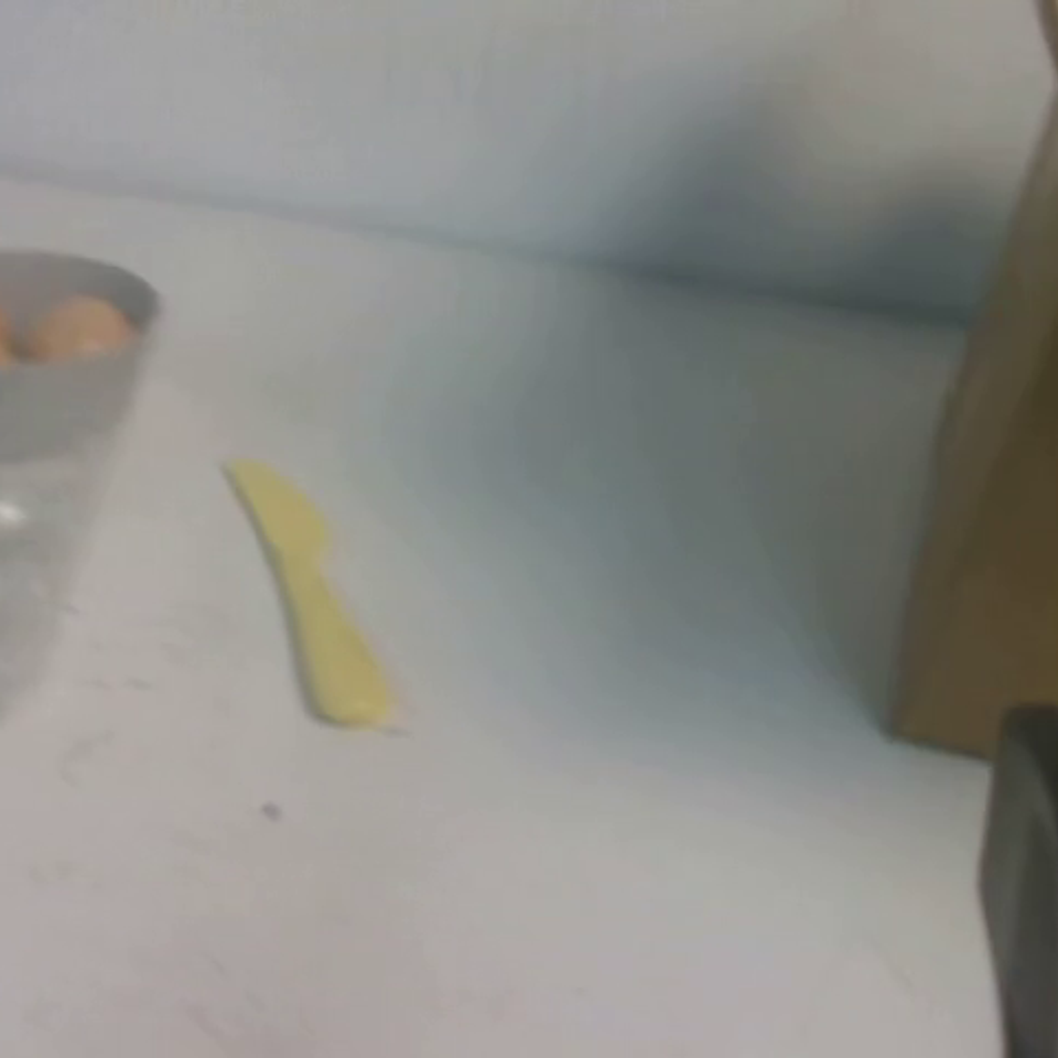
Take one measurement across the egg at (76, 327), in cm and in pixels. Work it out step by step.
True span ≈ 3.8 cm
Edges: (28, 337), (123, 318)
Apparent span = √((123 - 28)² + (337 - 318)²) = 97 px
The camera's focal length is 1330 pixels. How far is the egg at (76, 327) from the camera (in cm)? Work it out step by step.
Distance from the camera = focal length × true span / apparent span = 1330 × 3.8 / 97 = 52.1 cm
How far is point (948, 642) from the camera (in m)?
0.387
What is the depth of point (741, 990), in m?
0.331
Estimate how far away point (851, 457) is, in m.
0.598
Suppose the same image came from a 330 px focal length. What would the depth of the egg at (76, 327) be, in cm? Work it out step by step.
Distance from the camera = focal length × true span / apparent span = 330 × 3.8 / 97 = 12.9 cm
